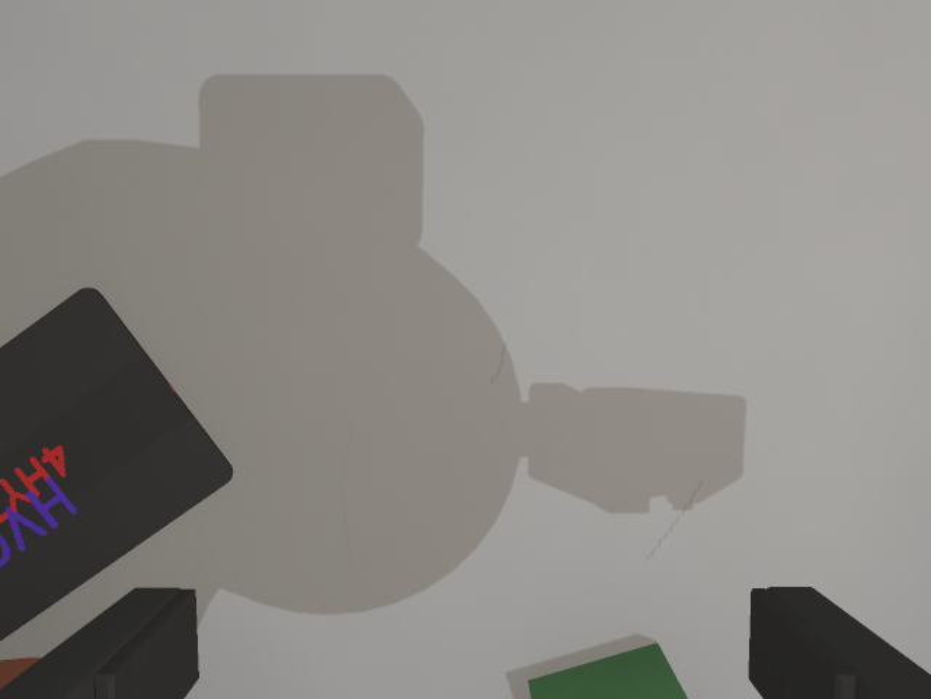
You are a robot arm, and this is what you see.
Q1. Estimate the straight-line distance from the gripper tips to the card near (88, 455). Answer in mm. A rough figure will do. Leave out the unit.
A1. 102

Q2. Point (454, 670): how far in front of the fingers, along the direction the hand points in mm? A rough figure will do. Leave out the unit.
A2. 55

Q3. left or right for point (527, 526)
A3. right

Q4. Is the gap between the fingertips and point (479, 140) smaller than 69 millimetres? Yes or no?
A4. No

